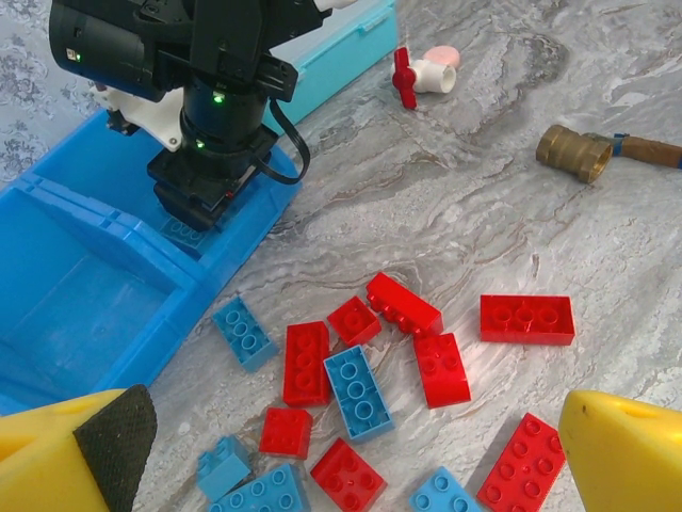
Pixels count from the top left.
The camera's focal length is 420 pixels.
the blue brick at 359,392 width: 3.3 cm.
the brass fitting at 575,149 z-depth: 37.8 cm.
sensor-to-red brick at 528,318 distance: 31.1 cm.
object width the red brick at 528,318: 3.7 cm.
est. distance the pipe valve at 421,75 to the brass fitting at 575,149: 20.8 cm.
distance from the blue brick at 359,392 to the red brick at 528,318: 13.7 cm.
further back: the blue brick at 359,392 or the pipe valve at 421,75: The pipe valve.
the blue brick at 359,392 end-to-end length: 6.6 cm.
